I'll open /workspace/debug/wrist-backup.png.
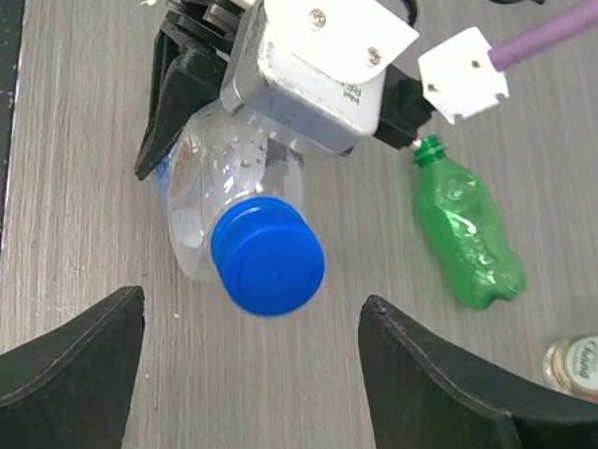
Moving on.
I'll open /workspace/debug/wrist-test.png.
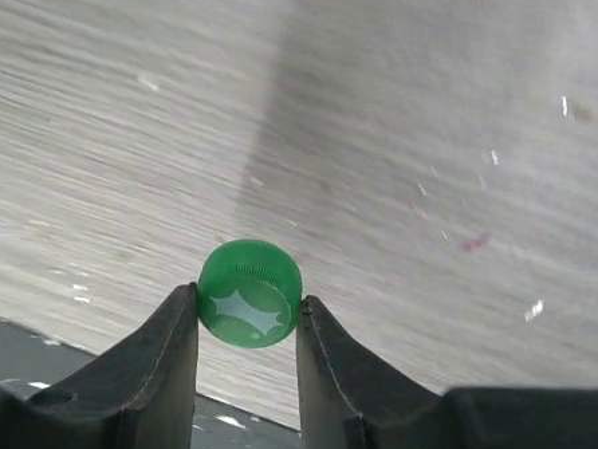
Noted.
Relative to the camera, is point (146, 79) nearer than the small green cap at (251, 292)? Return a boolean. False
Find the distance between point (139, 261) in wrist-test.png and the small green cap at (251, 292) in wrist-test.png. 9.0 cm.
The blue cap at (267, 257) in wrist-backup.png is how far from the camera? 14.5 cm.
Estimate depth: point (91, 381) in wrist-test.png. 8.0 cm.
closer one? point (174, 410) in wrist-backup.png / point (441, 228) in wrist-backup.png Point (174, 410) in wrist-backup.png.
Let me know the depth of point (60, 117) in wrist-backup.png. 39.7 cm.
